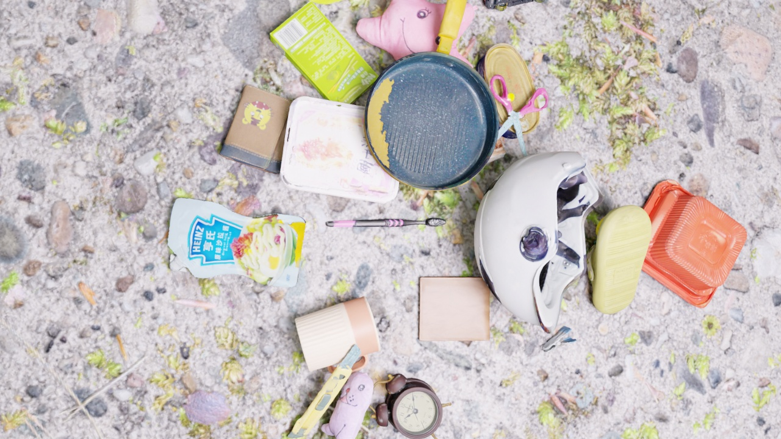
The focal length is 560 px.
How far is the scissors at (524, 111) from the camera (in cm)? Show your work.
Edge pixels: (495, 75), (525, 155)
True size across the line of sight ≈ 13.3 cm
Size in pixels = √((525 - 495)² + (155 - 75)²) = 85 px
Depth = focal length · true size / size in pixels = 560 · 13.3 / 85 = 87.6 cm
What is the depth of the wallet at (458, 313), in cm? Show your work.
Edge pixels: (418, 309), (489, 309)
True size across the line of sight ≈ 11.2 cm
Size in pixels = 489 - 418 = 71 px
Depth = focal length · true size / size in pixels = 560 · 11.2 / 71 = 88.3 cm
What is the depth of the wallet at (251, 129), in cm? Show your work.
Edge pixels: (273, 93), (248, 165)
True size across the line of sight ≈ 11.2 cm
Size in pixels = √((273 - 248)² + (165 - 93)²) = 76 px
Depth = focal length · true size / size in pixels = 560 · 11.2 / 76 = 82.5 cm
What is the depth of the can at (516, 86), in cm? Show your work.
Edge pixels: (491, 46), (529, 132)
True size across the line of sight ≈ 15.1 cm
Size in pixels = √((529 - 491)² + (132 - 46)²) = 94 px
Depth = focal length · true size / size in pixels = 560 · 15.1 / 94 = 90.0 cm
